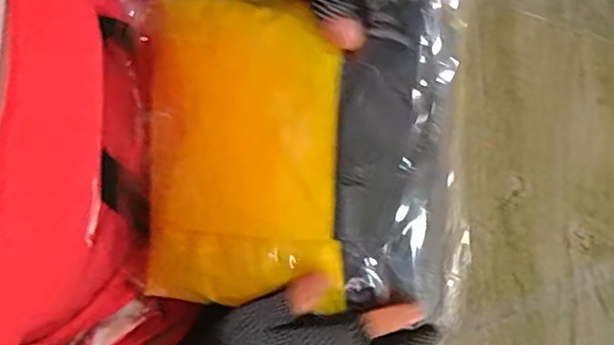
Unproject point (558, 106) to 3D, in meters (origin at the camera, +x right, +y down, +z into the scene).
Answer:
(0.200, -0.052, 0.462)

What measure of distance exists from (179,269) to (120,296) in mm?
63

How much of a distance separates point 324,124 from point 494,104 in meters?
0.157

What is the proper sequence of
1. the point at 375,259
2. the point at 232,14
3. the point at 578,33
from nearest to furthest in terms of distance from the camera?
the point at 375,259, the point at 232,14, the point at 578,33

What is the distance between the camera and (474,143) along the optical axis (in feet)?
1.514

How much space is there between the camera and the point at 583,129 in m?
0.457

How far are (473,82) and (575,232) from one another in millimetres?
141

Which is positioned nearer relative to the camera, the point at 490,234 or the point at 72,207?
the point at 72,207

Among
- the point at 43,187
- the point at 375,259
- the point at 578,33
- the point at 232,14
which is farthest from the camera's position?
the point at 578,33

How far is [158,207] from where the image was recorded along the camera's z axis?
0.474 meters

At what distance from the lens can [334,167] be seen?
0.393 m

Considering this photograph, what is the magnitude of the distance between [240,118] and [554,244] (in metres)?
0.250

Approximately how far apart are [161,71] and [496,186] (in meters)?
0.267

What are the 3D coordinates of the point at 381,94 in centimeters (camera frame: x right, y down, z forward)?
(4.7, -4.9, 38.0)

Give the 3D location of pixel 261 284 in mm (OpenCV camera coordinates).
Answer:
(-30, 75, 410)

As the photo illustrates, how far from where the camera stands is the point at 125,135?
490 mm

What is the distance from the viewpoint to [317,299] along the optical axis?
0.391m

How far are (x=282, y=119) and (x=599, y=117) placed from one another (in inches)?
9.99

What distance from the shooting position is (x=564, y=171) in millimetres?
451

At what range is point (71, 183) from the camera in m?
0.369

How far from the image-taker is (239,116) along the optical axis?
1.379ft

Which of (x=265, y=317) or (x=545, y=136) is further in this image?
(x=545, y=136)

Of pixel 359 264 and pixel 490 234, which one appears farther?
pixel 490 234
